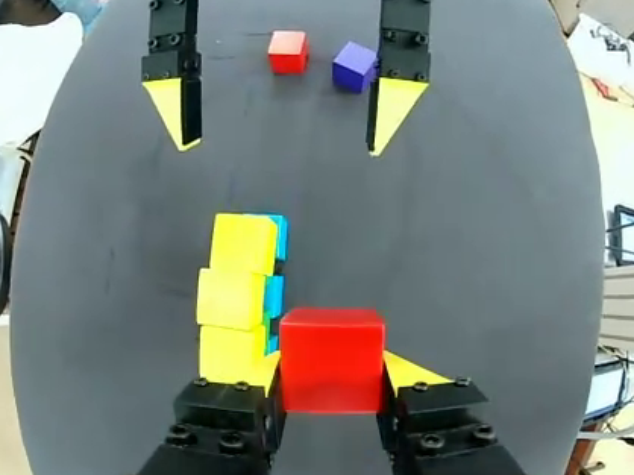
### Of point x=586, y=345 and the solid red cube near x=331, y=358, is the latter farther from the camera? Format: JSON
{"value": false}

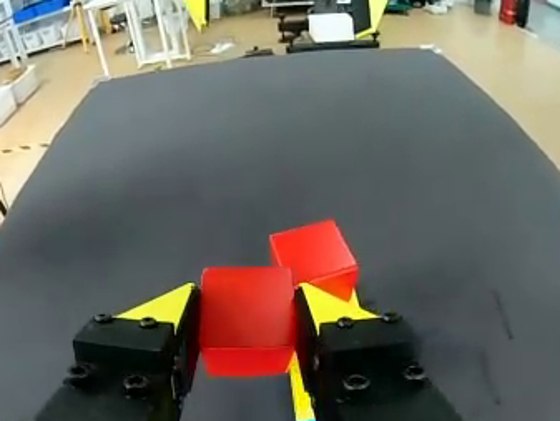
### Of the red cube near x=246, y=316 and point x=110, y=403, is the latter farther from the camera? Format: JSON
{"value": false}

